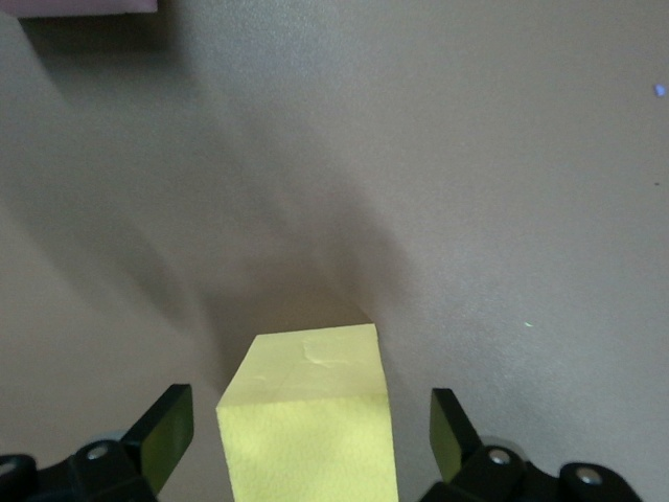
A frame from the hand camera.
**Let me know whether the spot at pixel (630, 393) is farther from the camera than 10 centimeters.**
Yes

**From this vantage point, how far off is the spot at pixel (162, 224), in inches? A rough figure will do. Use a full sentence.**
From the viewpoint of this photo, the spot at pixel (162, 224) is 7 inches away.

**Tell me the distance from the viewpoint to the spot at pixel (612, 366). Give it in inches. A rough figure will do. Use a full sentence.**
The z-distance from the camera to the spot at pixel (612, 366) is 8 inches.

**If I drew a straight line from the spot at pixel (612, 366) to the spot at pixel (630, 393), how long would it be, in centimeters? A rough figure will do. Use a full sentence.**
Measured in 3D, the distance from the spot at pixel (612, 366) to the spot at pixel (630, 393) is 2 centimeters.

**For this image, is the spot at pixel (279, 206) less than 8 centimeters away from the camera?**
No

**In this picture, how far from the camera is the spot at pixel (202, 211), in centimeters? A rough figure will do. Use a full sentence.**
The z-distance from the camera to the spot at pixel (202, 211) is 19 centimeters.

